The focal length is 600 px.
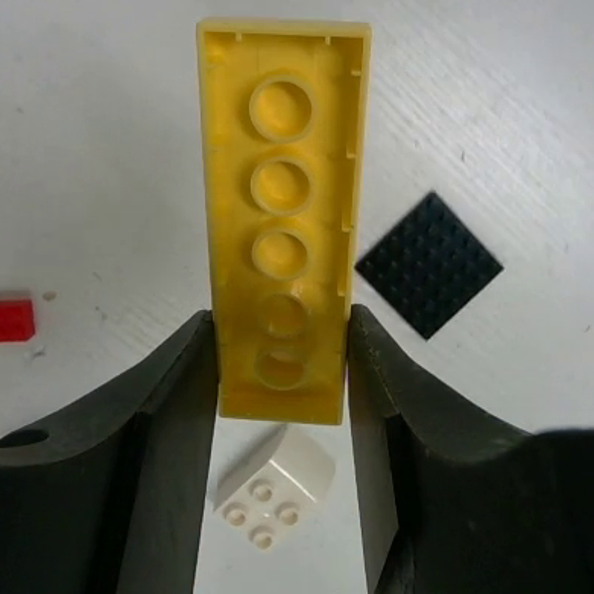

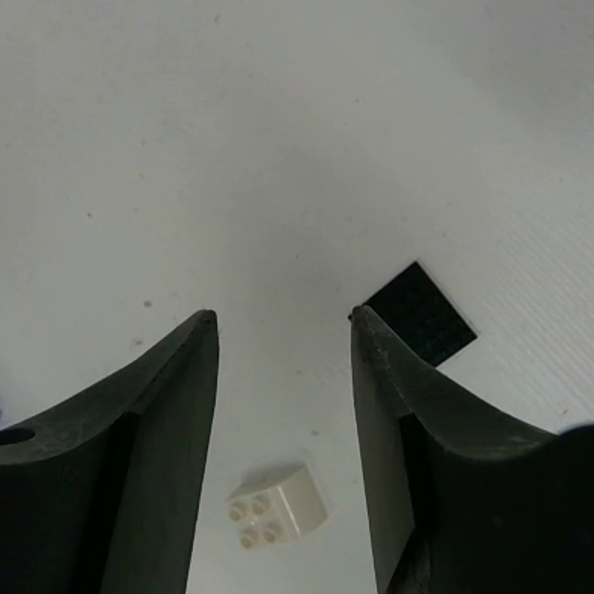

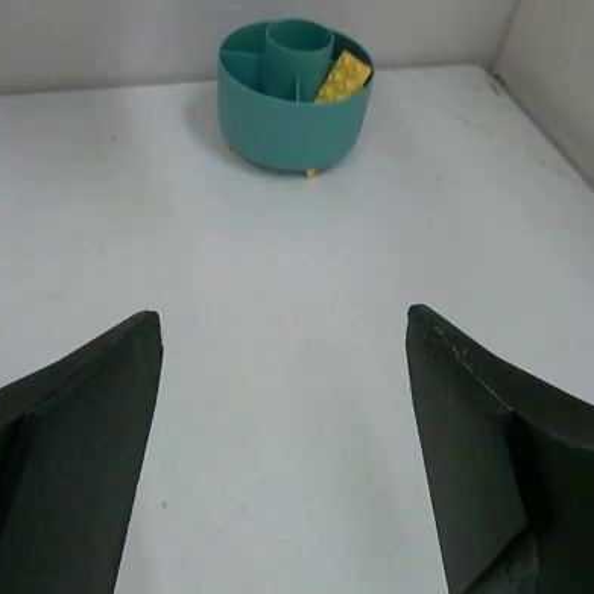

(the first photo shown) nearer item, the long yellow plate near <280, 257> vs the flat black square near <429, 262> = long yellow plate
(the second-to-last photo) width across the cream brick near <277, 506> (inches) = 2
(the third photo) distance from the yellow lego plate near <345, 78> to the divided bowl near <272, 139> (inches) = 3
